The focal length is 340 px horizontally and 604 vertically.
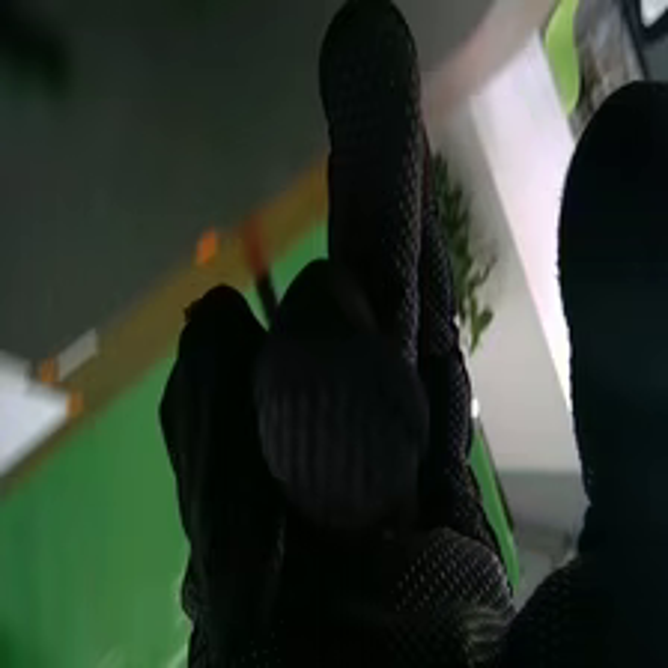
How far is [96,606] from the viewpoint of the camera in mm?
1074

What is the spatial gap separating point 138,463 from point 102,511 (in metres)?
0.132

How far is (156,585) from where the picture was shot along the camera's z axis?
1123 millimetres

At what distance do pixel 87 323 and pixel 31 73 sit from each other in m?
0.140

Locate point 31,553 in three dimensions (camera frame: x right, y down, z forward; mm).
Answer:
(-947, 386, 1035)

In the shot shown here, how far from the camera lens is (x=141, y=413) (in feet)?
3.751

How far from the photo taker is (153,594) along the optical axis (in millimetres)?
1119

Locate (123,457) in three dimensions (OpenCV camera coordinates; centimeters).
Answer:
(-71.5, 23.8, 112.1)

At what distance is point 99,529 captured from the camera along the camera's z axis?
1090 mm

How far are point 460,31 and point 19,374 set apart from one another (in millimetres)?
382

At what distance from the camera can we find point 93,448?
43.26 inches

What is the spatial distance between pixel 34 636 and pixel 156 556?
34.7 cm

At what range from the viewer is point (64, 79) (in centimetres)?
12.2

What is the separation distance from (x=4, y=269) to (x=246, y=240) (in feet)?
0.594

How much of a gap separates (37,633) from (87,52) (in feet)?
4.455

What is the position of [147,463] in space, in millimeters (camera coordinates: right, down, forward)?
(-645, 253, 1138)

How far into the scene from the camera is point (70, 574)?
1.060m

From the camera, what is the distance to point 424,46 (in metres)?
0.291
